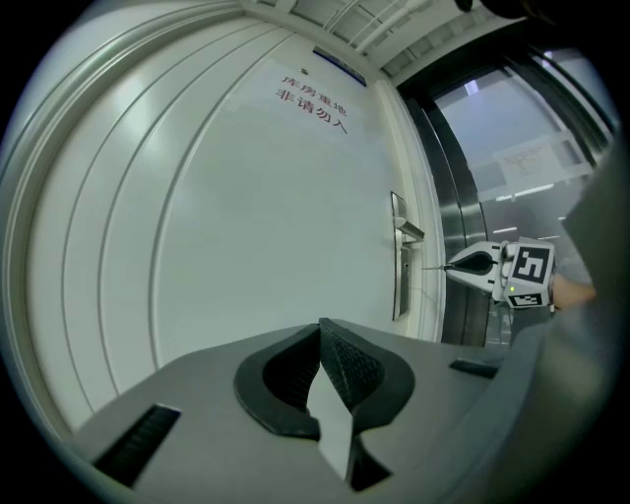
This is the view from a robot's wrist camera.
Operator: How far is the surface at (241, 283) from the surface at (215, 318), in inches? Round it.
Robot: It's about 2 in.
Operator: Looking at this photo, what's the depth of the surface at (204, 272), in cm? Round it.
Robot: Approximately 14 cm.
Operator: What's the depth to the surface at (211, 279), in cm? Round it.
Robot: 15 cm, roughly.
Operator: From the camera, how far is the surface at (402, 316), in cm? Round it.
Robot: The camera is 33 cm from the surface at (402, 316).
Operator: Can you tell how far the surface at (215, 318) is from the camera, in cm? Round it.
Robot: I'd say 14 cm.
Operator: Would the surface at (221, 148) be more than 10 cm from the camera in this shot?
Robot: Yep
